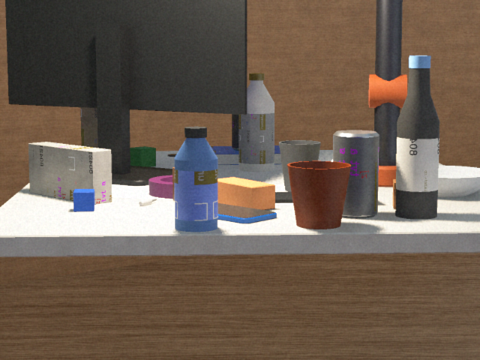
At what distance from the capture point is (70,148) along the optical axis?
158.4cm

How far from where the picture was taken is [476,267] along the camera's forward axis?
15.612 ft

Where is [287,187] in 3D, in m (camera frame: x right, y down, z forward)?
(0.080, 0.013, 1.685)

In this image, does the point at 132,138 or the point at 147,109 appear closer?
the point at 147,109

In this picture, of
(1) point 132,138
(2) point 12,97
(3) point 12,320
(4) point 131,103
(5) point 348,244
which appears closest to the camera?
(5) point 348,244

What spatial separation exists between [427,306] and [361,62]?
6.017ft

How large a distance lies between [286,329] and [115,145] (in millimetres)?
2063

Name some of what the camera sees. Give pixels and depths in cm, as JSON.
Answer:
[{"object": "cube", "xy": [143, 156], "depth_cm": 199.8}, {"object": "bottle", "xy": [418, 147], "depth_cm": 141.5}]

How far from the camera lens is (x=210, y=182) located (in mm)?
1337

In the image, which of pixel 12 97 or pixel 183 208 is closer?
pixel 183 208

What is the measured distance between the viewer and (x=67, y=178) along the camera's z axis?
1598 millimetres

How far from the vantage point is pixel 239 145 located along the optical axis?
1.954 meters

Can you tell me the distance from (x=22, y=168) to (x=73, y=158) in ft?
9.638

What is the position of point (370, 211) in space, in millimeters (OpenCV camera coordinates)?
(186, 46, 1435)

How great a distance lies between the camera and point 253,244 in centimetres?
133.0

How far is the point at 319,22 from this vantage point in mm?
5289

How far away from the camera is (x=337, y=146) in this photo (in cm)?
143.2

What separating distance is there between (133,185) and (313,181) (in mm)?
497
